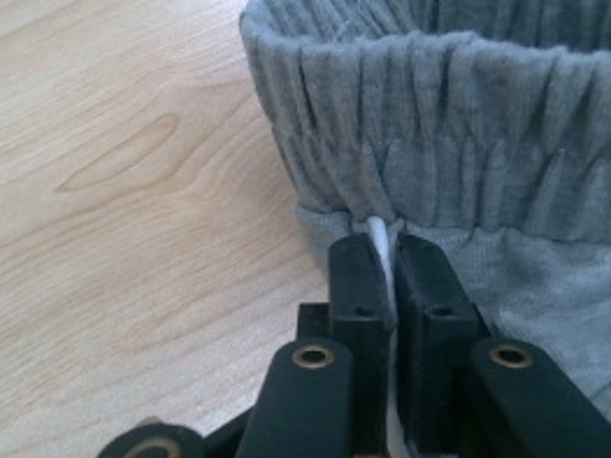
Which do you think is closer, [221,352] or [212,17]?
[221,352]

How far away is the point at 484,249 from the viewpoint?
9.4cm

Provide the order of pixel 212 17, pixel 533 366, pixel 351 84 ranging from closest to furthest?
pixel 533 366, pixel 351 84, pixel 212 17

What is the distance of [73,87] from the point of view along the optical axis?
0.149 meters

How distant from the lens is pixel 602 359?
82 mm

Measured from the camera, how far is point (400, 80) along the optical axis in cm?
9.3

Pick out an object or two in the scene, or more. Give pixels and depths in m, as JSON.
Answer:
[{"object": "ribbed waistband", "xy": [477, 145], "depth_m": 0.101}, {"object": "white drawstring", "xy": [379, 245], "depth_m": 0.094}]

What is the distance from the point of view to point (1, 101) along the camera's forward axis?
0.482 ft

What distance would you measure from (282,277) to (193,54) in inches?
3.12

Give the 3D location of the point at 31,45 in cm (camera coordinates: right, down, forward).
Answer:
(-8.3, -5.5, 15.8)

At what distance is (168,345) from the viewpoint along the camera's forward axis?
4.33 inches

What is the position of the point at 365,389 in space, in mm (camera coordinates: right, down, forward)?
(9, 24, 73)

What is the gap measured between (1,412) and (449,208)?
0.099 m

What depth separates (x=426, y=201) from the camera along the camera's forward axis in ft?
0.311

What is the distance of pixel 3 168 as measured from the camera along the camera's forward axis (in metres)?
0.135

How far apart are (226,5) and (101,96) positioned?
51 mm

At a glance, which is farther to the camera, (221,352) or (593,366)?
(221,352)
